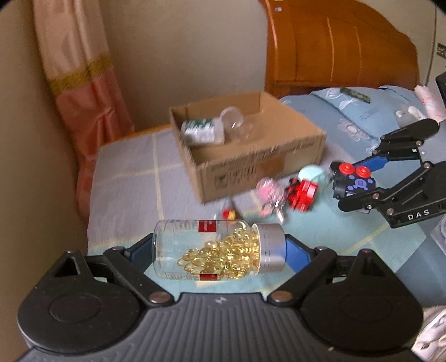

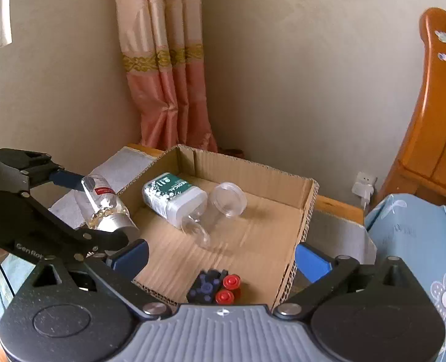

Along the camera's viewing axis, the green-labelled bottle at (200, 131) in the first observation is 39 centimeters out.
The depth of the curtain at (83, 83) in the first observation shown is 47 centimeters.
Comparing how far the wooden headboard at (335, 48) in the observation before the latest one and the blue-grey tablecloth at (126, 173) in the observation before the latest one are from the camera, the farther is the wooden headboard.
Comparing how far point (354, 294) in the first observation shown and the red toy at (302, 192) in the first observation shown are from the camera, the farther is the red toy at (302, 192) in the first observation shown.
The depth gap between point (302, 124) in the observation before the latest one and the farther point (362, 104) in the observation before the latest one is 32 centimeters.
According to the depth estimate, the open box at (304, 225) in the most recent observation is 26 centimeters from the camera.
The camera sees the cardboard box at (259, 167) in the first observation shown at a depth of 32 centimeters.
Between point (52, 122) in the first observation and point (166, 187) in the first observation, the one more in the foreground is point (166, 187) in the first observation.
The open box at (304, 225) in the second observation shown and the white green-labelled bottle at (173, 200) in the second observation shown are 18 centimeters apart.
